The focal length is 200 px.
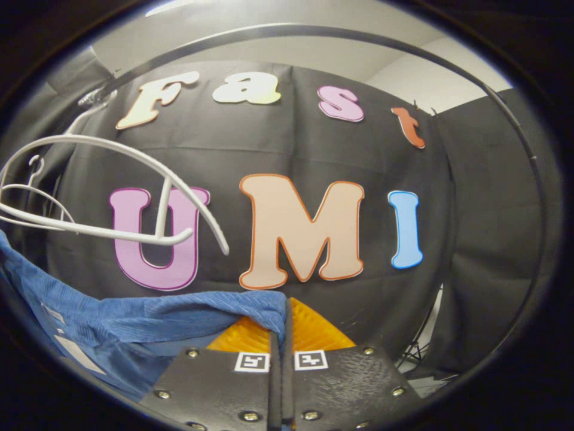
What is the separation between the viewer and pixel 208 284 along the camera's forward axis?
0.380m

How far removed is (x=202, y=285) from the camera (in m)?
0.375

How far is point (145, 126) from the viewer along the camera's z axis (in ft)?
1.313

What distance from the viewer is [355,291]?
0.478 m

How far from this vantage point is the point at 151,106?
1.349 feet

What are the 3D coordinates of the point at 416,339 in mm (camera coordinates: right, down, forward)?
(622, 650, 557)

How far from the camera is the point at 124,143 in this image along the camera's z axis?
0.364m

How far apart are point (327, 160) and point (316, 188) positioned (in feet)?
0.380

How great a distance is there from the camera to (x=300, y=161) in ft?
1.659

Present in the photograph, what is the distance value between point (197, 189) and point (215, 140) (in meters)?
0.167

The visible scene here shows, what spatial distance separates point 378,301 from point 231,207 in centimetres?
52.9

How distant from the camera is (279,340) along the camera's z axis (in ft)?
0.270

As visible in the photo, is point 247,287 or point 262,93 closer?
point 247,287

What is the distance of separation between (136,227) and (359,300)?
2.089ft

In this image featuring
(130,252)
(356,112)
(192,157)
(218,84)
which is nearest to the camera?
(130,252)

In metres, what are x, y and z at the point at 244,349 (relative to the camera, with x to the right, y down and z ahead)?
(-0.019, 0.073, 0.069)

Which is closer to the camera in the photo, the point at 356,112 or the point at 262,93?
the point at 262,93
